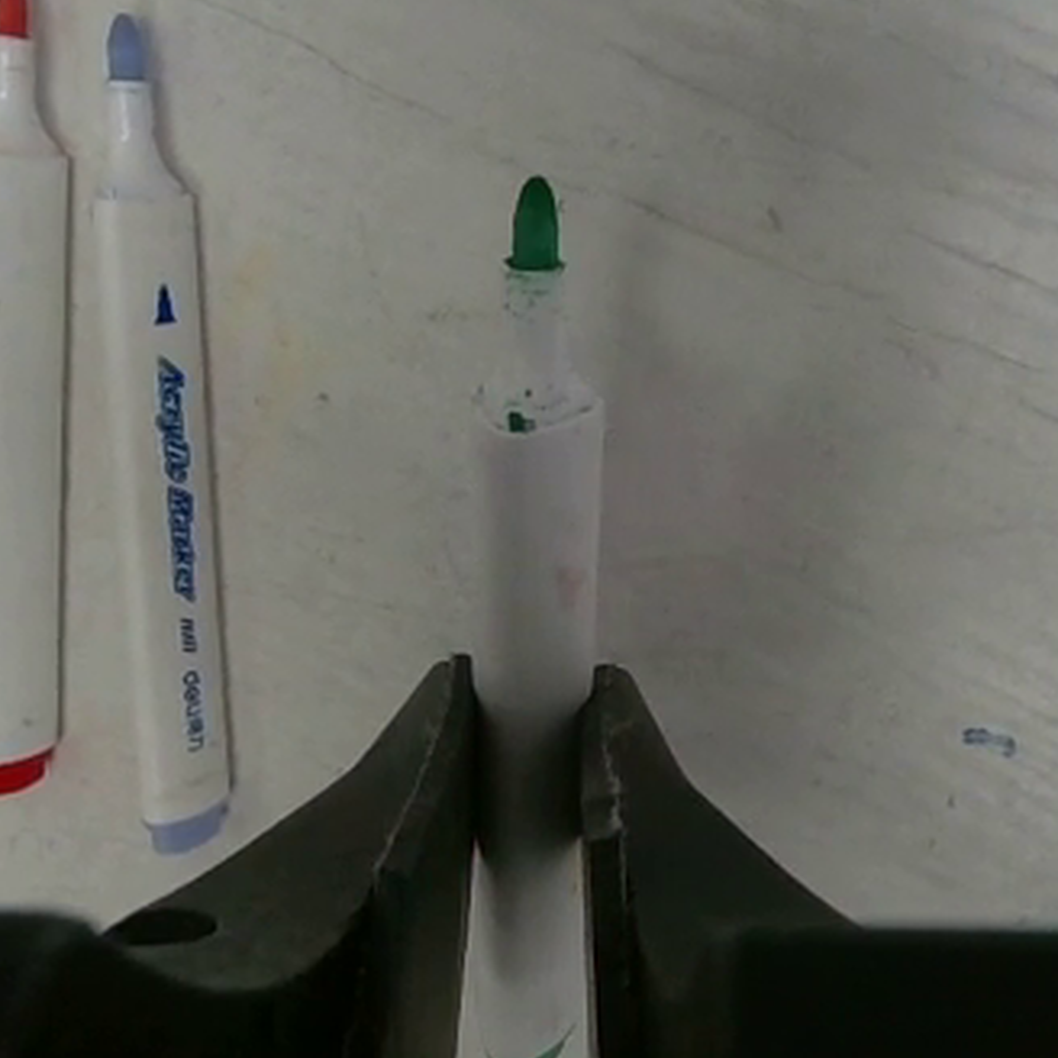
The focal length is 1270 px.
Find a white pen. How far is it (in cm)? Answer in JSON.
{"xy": [146, 227], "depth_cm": 15.4}
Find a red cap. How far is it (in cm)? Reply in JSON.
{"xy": [17, 775], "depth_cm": 18.6}
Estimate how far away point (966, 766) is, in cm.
16.5
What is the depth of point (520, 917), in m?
0.154
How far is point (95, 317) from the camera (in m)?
0.167
